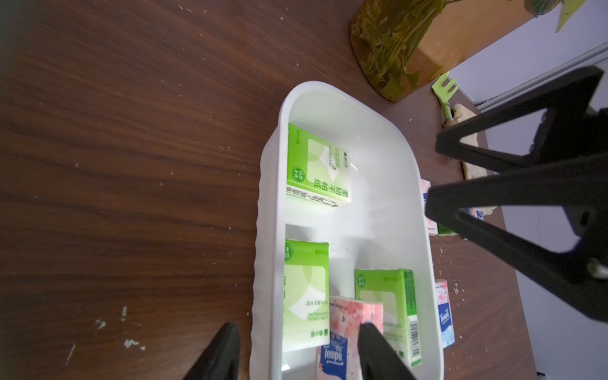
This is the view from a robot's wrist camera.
Prompt: depth of the white storage box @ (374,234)
Answer in a sentence.
Response: In this image, the depth of the white storage box is roughly 246 mm.

Prompt: Are you pointing at the green-and-white pocket tissue packet @ (307,256) closely enough that the miss is under 50 mm?
Response: Yes.

Prompt: gripper axis vs the white storage box: inside 40 mm?
Response: No.

